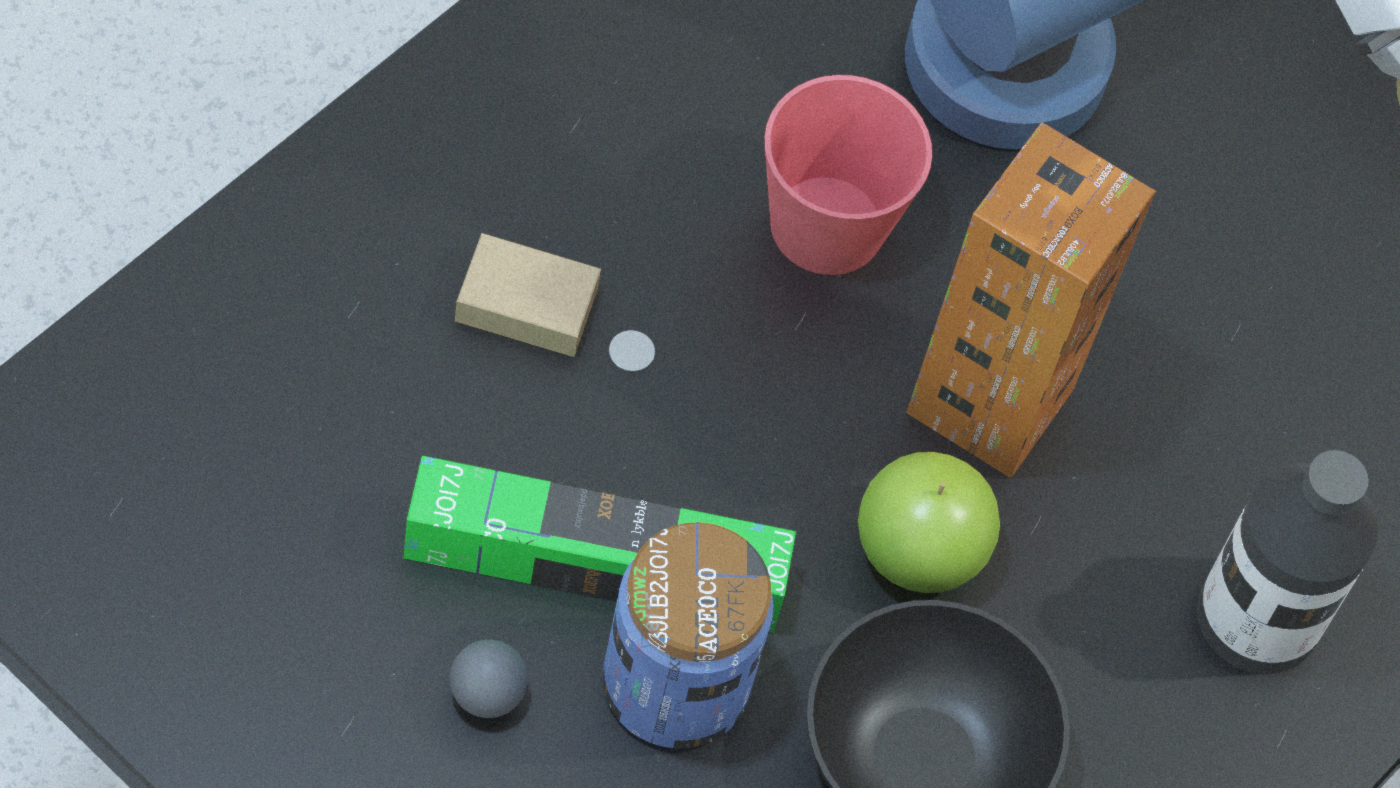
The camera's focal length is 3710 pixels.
**Question:** What's the range from the camera to the cup seen at (842, 170) (feet)? Round it. Just the number.
**Answer:** 7

**Question:** Find the real distance, not the image one, between the jar seen at (687, 635) and the bottle seen at (1289, 563). I need it in feet. Round it. Just the number.
**Answer:** 1

**Question:** How much is the distance from point (158, 61) to the cup seen at (842, 170) (feet)? Round it. Just the number.
**Answer:** 3

**Question:** Range to the bottle seen at (1289, 563) (feet)? Round it. Just the number.
**Answer:** 6

**Question:** Point (1365, 625) and point (158, 61): which is further from the camera?
**Answer:** point (158, 61)

**Question:** What is the true 3D distance from point (222, 364) to point (729, 502) (feet)? Round it. Just the number.
**Answer:** 1

